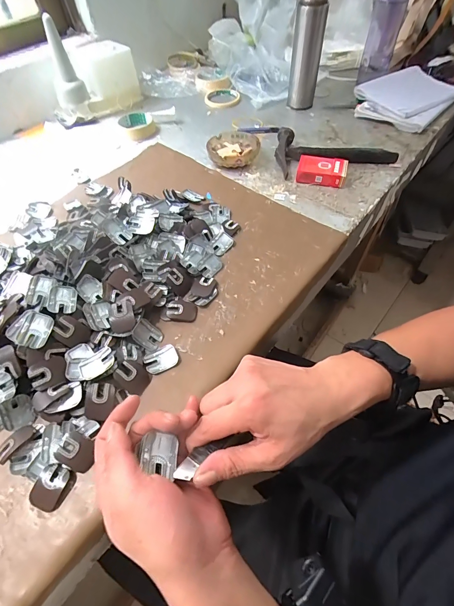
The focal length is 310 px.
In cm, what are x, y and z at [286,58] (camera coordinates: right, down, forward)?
(18.6, -76.8, 98.3)

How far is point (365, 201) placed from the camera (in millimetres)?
556

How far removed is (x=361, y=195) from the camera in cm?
56.2

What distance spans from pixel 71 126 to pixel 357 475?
3.122ft

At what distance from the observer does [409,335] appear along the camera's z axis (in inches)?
12.91

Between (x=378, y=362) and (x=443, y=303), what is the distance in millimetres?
1311

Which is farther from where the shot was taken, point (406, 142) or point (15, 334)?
point (406, 142)

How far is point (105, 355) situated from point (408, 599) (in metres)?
0.35

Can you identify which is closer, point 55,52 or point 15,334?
point 15,334

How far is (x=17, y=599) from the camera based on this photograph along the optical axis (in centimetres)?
26.6

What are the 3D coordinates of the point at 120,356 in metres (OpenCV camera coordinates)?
(-0.129, 0.065, 0.377)

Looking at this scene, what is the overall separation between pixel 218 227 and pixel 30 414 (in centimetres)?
36.2

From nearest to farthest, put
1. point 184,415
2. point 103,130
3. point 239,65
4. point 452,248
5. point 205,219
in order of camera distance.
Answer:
point 184,415
point 205,219
point 103,130
point 239,65
point 452,248

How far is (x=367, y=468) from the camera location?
396 millimetres

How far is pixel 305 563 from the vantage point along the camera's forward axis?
0.23 meters

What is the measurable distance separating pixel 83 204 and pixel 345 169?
493 mm

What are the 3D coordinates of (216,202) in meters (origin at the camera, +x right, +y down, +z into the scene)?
(-0.019, -0.180, 0.564)

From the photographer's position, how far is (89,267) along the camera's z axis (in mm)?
415

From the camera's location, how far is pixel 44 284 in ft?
1.25

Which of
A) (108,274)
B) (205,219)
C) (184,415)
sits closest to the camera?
(184,415)

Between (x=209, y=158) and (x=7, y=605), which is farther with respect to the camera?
(x=209, y=158)

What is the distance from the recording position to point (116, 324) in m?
0.38

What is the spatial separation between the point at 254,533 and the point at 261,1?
1.29m
